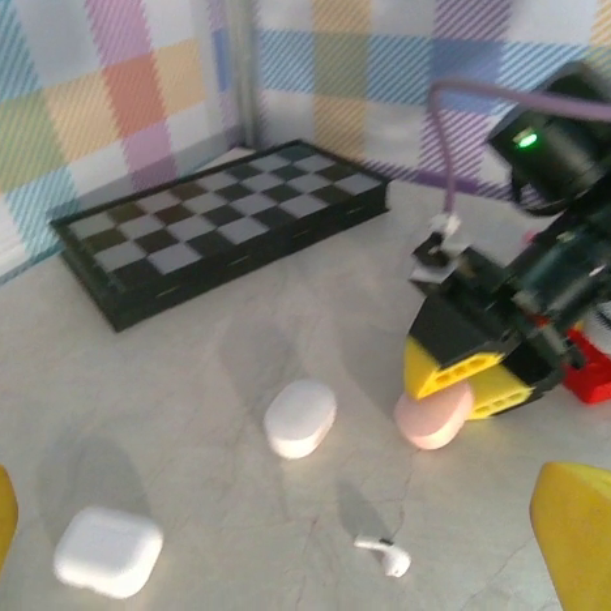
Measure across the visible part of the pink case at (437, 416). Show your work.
Real span ≈ 5.1 cm
Opposite edges: (397, 425), (471, 410)
Apparent span = √((471 − 397)² + (425 − 410)²) = 76 px
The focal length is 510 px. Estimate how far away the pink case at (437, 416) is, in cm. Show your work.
Distance from the camera = focal length × real span / apparent span = 510 × 5.1 / 76 = 34.2 cm
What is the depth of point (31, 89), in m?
0.551
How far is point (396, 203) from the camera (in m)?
0.641
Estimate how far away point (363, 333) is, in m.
0.453
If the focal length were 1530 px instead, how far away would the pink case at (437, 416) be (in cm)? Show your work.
Distance from the camera = focal length × real span / apparent span = 1530 × 5.1 / 76 = 102.7 cm
